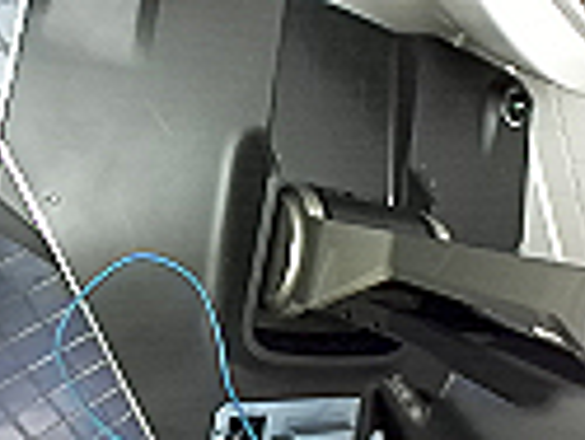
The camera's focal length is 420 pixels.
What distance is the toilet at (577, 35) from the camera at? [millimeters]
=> 423
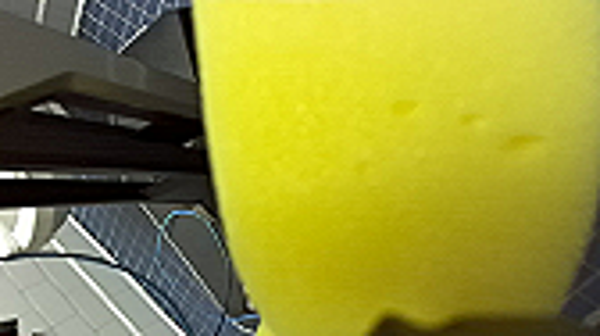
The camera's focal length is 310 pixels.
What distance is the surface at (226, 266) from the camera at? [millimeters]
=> 510
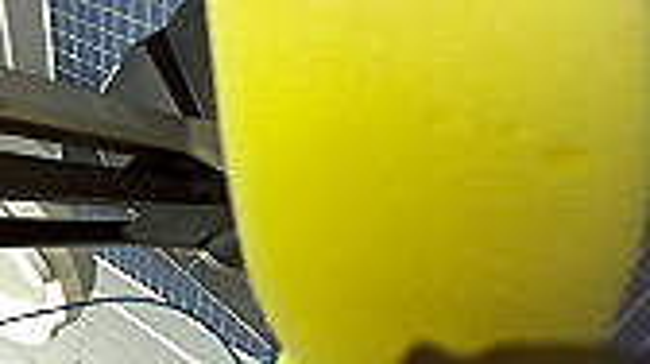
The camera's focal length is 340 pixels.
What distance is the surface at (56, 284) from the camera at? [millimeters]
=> 539
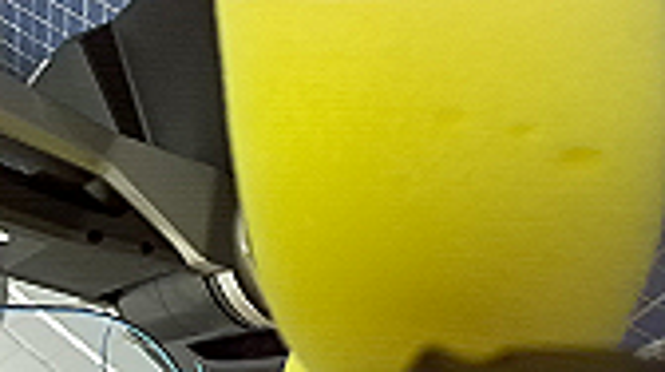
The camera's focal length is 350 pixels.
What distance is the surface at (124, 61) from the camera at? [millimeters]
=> 433
